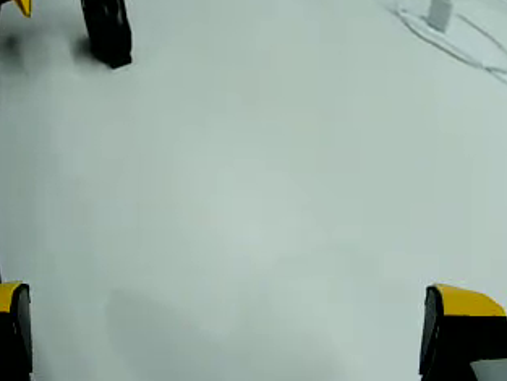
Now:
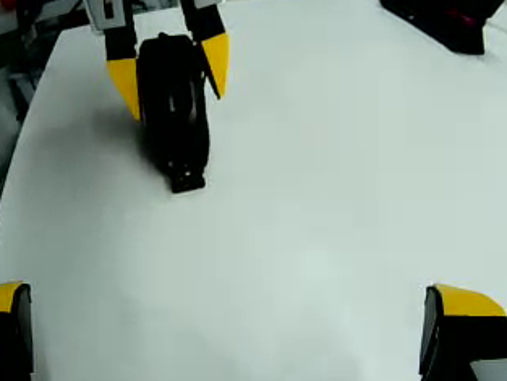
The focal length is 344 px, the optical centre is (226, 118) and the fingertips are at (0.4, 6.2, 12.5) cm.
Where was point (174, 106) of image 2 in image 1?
[107, 11]
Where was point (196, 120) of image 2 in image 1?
[122, 22]
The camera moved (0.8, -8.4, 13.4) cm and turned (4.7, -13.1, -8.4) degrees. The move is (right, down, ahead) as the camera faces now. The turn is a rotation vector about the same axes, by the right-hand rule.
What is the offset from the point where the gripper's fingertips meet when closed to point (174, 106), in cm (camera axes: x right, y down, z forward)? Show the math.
Same point in image 1: (107, 11)
Lens distortion: too large to triangulate
Estimated depth ≈ 23.1 cm
Right of the camera = (x − centre x) × depth / focal length = (174 − 226) × 23.1 / 344 = -3.5 cm
Down from the camera = (y − centre y) × depth / focal length = (106 − 118) × 23.1 / 344 = -0.8 cm
Offset = (right, down, depth) − fingertips = (-3.5, -0.8, 23.1) − (0.4, 6.2, 12.5) = (-3.9, -7.0, 10.6) cm
Between the fingers? no
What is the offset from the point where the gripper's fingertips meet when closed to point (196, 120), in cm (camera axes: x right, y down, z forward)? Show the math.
Same point in image 1: (122, 22)
Lens distortion: too large to triangulate
Estimated depth ≈ 23.7 cm
Right of the camera = (x − centre x) × depth / focal length = (196 − 226) × 23.7 / 344 = -2.1 cm
Down from the camera = (y − centre y) × depth / focal length = (120 − 118) × 23.7 / 344 = 0.1 cm
Offset = (right, down, depth) − fingertips = (-2.1, 0.1, 23.7) − (0.4, 6.2, 12.5) = (-2.5, -6.1, 11.2) cm
Between the fingers? no
